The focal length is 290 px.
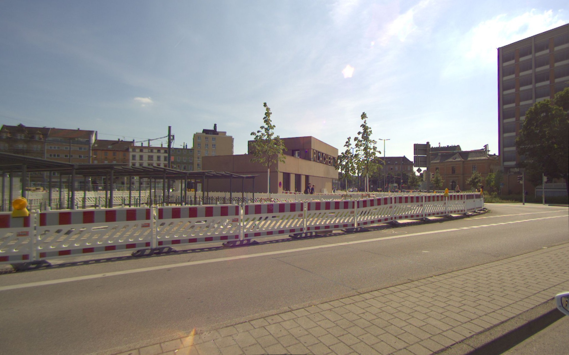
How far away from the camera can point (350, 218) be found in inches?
497

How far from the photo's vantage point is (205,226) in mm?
10468

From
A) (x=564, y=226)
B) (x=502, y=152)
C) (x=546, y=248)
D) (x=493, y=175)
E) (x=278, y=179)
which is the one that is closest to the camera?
(x=546, y=248)

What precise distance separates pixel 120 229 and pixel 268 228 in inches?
250

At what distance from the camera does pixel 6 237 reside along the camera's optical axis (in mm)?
9163

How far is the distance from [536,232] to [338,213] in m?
8.80

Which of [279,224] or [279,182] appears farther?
[279,182]

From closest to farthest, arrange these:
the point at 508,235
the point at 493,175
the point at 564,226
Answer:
the point at 508,235, the point at 564,226, the point at 493,175

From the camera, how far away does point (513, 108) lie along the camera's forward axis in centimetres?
7474

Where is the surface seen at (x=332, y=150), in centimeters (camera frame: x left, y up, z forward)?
(-697, 430, 4481)

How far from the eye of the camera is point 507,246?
664 centimetres

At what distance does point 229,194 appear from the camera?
25300mm

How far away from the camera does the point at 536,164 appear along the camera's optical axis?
45.0 meters

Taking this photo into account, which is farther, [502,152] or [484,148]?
[502,152]

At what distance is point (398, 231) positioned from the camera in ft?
30.3

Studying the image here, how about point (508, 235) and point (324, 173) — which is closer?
point (508, 235)

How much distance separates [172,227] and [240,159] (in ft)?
62.3

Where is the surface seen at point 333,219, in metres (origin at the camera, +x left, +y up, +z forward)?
(-1.93, -1.59, 11.99)

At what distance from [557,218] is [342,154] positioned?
13.9 m

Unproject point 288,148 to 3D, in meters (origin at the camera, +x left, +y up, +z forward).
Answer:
(-0.27, 3.84, 36.85)

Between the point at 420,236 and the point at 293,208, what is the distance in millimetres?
3703

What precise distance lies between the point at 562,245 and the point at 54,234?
47.4 feet

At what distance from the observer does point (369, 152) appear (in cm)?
1719
